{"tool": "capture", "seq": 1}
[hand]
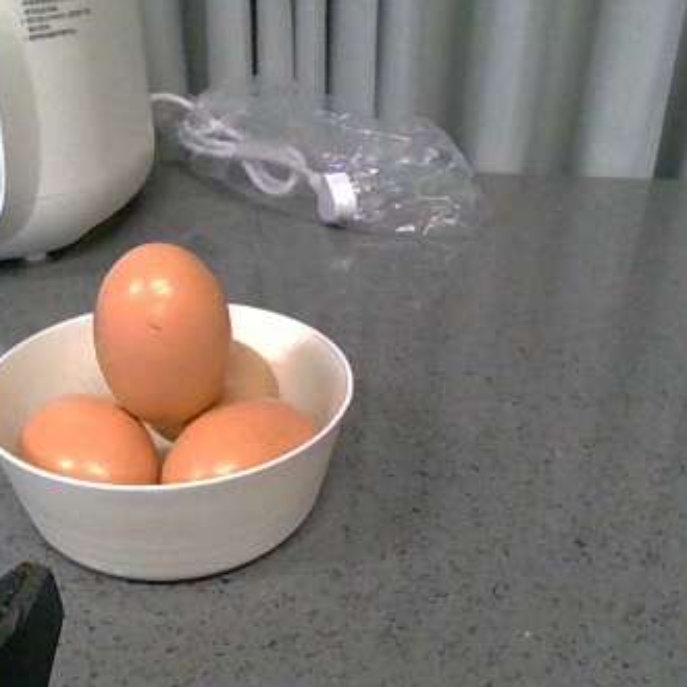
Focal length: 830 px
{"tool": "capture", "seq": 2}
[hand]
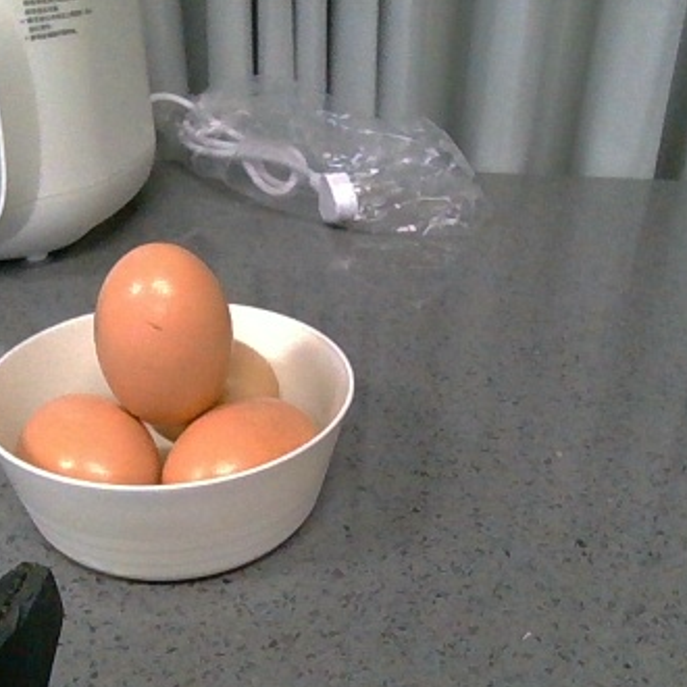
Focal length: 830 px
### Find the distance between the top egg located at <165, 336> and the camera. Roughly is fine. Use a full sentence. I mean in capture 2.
The depth of the top egg located at <165, 336> is 0.24 meters.

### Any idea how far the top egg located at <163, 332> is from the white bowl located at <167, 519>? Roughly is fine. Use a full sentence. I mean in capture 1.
Taking depth into account, the top egg located at <163, 332> and the white bowl located at <167, 519> are 0.06 meters apart.

